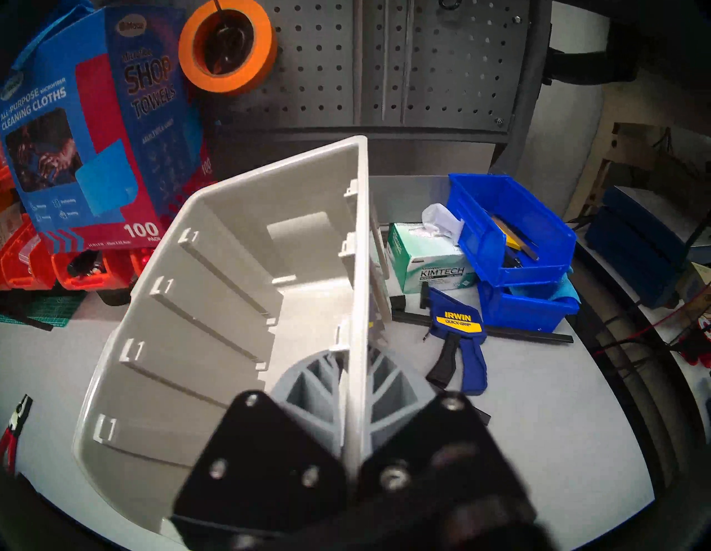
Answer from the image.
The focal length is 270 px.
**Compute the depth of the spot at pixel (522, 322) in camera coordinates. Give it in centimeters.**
34.9 centimeters

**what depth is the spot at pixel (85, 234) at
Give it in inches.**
9.8 inches

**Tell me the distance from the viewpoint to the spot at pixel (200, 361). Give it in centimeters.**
17.0 centimeters

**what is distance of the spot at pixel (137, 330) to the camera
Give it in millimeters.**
136 millimeters

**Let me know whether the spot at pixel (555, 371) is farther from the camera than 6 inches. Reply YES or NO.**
YES

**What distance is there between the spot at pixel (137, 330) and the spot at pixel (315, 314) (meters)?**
0.132 meters

